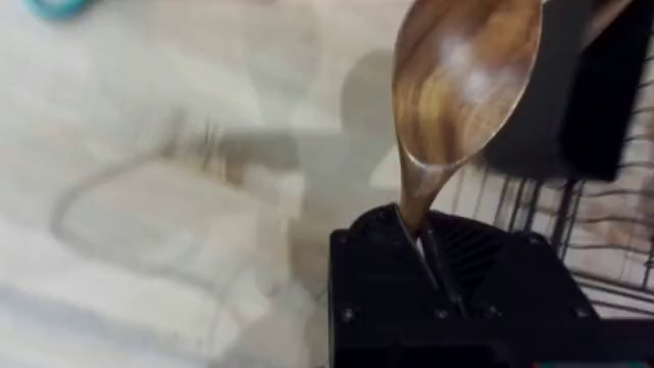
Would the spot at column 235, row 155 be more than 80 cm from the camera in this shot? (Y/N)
N
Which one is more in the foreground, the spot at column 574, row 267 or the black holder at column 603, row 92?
the black holder at column 603, row 92
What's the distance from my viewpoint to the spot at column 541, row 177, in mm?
290 mm
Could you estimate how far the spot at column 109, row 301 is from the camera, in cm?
31.8 cm
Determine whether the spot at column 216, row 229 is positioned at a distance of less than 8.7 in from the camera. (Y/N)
N
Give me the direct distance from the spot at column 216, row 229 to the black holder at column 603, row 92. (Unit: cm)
32.8 cm
